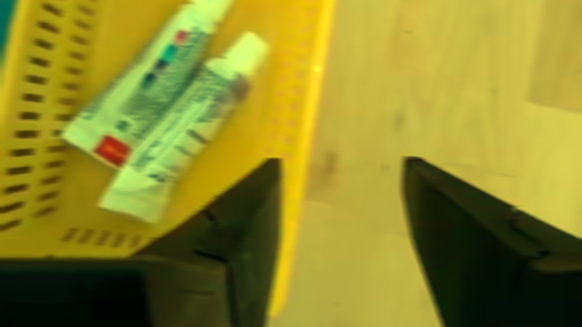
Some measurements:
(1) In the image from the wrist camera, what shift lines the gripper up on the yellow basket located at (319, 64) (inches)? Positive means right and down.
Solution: -0.2, -0.5
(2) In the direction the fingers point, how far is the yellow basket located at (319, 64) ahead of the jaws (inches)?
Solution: 2.4
